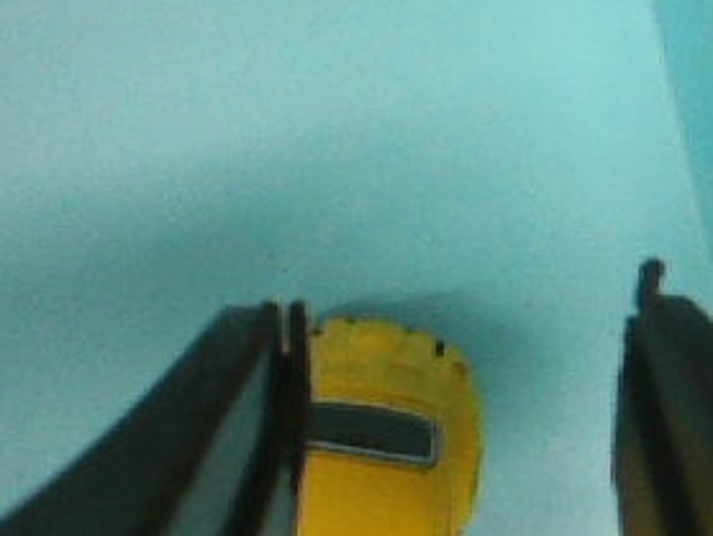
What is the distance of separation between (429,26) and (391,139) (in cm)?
2.7

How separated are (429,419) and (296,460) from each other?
0.114 metres

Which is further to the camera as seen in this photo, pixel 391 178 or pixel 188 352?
pixel 391 178

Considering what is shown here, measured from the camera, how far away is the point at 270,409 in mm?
113

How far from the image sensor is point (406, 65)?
27.4 centimetres

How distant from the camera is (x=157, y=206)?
0.887 feet

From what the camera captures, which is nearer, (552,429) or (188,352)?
(188,352)

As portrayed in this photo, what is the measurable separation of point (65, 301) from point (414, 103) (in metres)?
0.083

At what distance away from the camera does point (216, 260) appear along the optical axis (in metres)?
0.270

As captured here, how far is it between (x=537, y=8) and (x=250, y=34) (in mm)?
64

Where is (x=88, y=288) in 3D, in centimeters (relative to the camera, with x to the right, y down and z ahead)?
(-5.5, 0.4, 26.9)

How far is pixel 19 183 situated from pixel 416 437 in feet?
0.332

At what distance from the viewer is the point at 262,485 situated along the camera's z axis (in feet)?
0.362

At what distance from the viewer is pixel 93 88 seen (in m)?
0.272

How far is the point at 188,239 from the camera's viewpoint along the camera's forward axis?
27.0cm

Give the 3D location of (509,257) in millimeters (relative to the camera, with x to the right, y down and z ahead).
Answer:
(33, -2, 271)

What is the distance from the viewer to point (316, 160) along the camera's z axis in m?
0.272

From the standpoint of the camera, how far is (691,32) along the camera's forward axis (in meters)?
0.258

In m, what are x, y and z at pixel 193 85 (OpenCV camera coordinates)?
(-0.035, -0.039, 0.272)

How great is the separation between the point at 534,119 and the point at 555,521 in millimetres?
84
